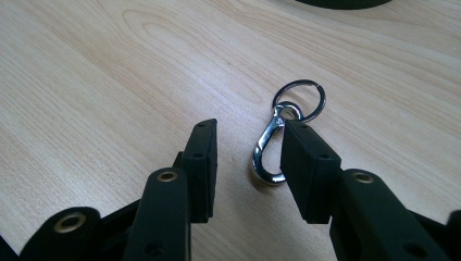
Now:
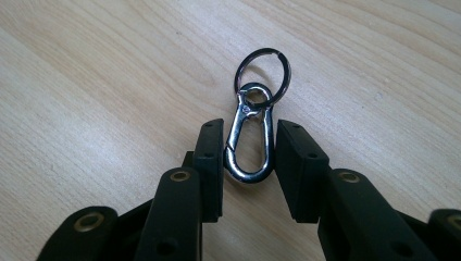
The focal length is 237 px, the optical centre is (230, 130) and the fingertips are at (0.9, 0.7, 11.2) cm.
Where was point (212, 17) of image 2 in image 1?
[257, 54]
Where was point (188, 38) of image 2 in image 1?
[238, 68]
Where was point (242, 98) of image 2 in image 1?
[278, 112]
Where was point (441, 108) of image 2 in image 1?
[460, 125]
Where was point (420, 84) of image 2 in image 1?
[436, 106]
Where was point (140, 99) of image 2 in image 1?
[196, 112]
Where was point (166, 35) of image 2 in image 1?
[220, 65]
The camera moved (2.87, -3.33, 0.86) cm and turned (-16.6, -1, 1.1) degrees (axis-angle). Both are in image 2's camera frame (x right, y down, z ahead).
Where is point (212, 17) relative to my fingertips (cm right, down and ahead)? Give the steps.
Match in image 1: (257, 54)
Lens distortion: small
With the camera's turn undone = (257, 54) rotated by (16.6, 1, -1.1) degrees = (263, -33)
Disparity in x = 263 − 212 = 51 px
Pixels from centre = 263 − 230 = 33 px
Depth = (focal length × move right − pixels from centre × move ahead) ÷ disparity = (237 × 2.87 − 33 × 0.86) ÷ 51 = (680.19 − 28.38) ÷ 51 = 651.81 ÷ 51 = 12.8 cm
Right of the camera = (x − centre x) × depth ÷ focal length = (212 − 230) × 12.8 ÷ 237 = -1.0 cm
Down from the camera = (y − centre y) × depth ÷ focal length = (17 − 130) × 12.8 ÷ 237 = -6.1 cm
From the fingertips = (right, down, depth) − fingertips = (-1.0, -6.1, 12.8) − (0.9, 0.7, 11.2) = (-1.9, -6.8, 1.6) cm
Would closing now pinch that exact spot? no
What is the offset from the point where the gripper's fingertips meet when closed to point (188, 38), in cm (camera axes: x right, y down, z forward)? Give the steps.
Match in image 1: (238, 68)
Lens distortion: small
With the camera's turn undone = (238, 68) rotated by (16.6, 1, -1.1) degrees = (241, -14)
Disparity in x = 241 − 188 = 53 px
Pixels from centre = 241 − 230 = 11 px
Depth = (focal length × move right − pixels from centre × move ahead) ÷ disparity = (237 × 2.87 − 11 × 0.86) ÷ 53 = (680.19 − 9.46) ÷ 53 = 670.73 ÷ 53 = 12.7 cm
Right of the camera = (x − centre x) × depth ÷ focal length = (188 − 230) × 12.7 ÷ 237 = -2.3 cm
Down from the camera = (y − centre y) × depth ÷ focal length = (38 − 130) × 12.7 ÷ 237 = -4.9 cm
From the fingertips = (right, down, depth) − fingertips = (-2.3, -4.9, 12.7) − (0.9, 0.7, 11.2) = (-3.2, -5.6, 1.5) cm
Would closing now pinch that exact spot? no
